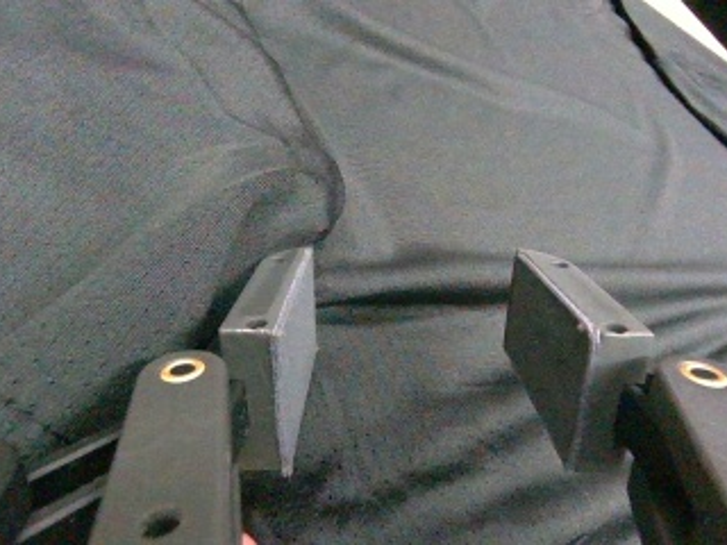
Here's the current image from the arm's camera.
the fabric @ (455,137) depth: 18 cm.
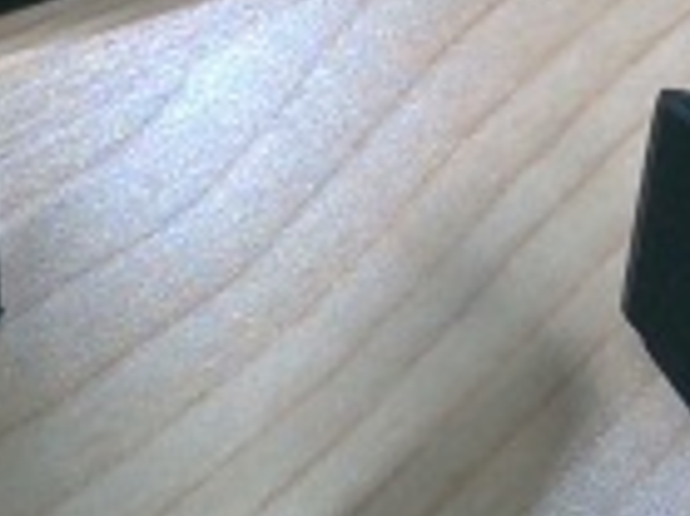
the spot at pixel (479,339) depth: 13 cm.
